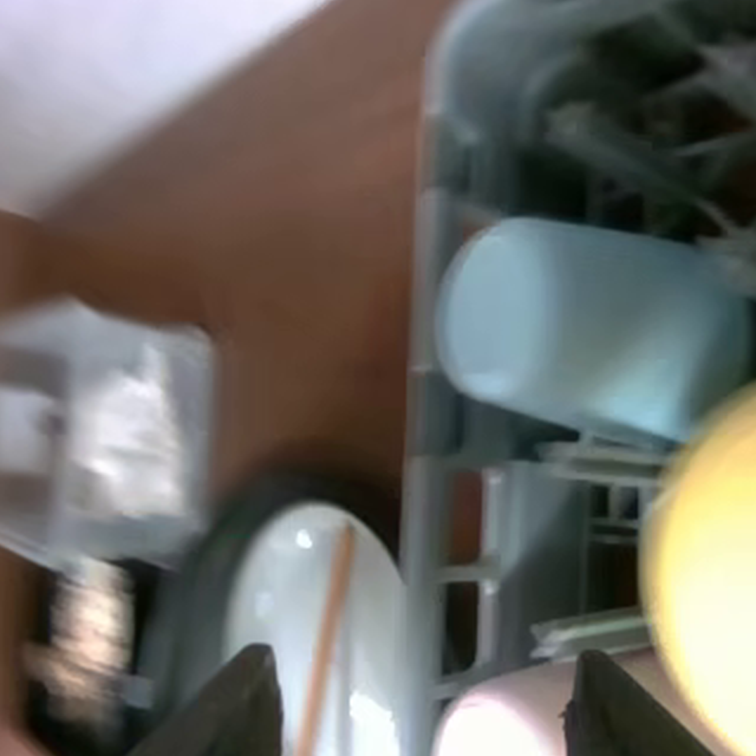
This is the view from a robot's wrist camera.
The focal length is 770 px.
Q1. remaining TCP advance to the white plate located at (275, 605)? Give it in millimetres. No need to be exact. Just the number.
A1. 322

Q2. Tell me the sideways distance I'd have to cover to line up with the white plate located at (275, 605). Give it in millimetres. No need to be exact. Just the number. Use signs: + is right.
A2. -94

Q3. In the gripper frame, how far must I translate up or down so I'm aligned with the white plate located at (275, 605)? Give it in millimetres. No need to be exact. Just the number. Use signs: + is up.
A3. -251

